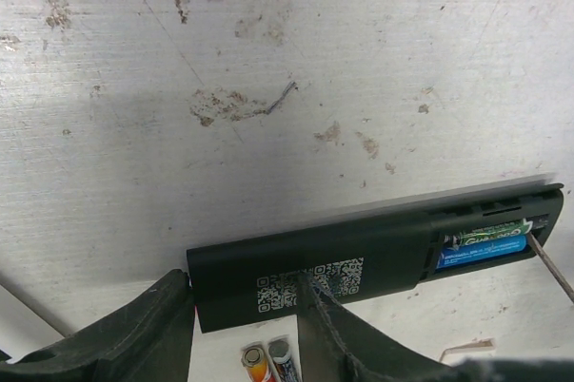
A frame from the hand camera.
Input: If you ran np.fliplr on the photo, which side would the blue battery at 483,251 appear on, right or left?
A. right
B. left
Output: B
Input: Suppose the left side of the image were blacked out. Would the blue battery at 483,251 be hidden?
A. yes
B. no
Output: B
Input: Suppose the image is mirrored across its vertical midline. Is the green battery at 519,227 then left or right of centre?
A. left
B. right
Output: A
